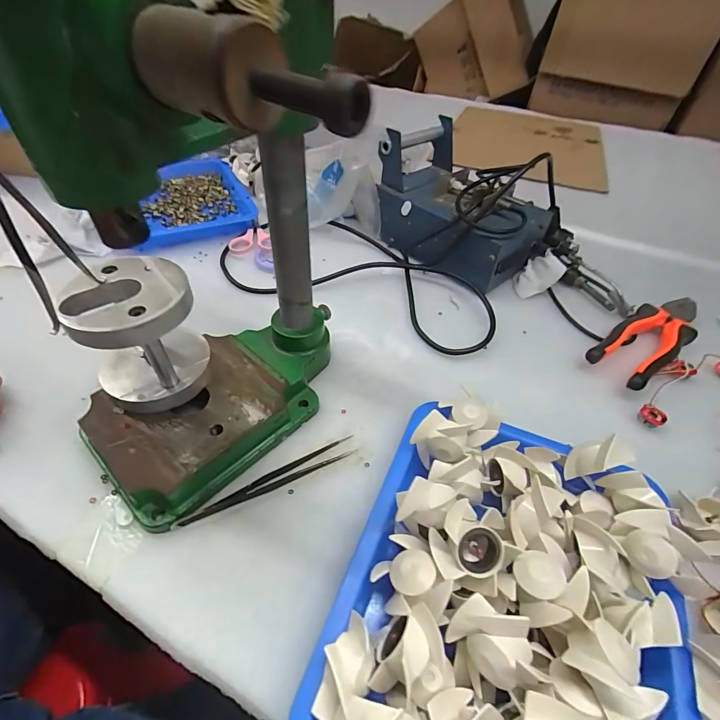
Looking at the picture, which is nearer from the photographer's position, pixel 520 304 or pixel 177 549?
pixel 177 549

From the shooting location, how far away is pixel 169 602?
0.733 feet

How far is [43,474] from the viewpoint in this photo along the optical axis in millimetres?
272

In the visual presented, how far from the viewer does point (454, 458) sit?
0.25m

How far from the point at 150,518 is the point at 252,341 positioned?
6.01 inches

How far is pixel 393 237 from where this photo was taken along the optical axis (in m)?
0.49

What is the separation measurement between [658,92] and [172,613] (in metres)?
1.84

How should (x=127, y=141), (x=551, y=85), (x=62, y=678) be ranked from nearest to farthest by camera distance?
(x=127, y=141), (x=62, y=678), (x=551, y=85)

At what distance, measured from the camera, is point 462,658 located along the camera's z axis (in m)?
0.20

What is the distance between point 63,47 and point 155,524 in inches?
9.52

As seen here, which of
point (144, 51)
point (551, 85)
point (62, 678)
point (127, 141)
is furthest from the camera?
point (551, 85)

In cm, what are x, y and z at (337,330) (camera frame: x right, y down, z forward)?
(-2.2, -2.9, 38.2)

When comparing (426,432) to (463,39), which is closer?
(426,432)

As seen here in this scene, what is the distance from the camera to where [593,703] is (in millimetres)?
166

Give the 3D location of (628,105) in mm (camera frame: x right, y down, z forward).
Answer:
(954, -902, 1352)

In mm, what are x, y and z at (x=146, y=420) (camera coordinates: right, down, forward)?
(-152, 43, 270)

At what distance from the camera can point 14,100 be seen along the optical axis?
13.3 centimetres

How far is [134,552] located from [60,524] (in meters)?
0.06

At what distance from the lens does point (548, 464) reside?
0.26 m

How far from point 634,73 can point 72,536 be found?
5.951 feet

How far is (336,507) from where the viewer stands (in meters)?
0.26

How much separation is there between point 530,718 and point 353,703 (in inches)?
2.93

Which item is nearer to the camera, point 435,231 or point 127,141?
point 127,141
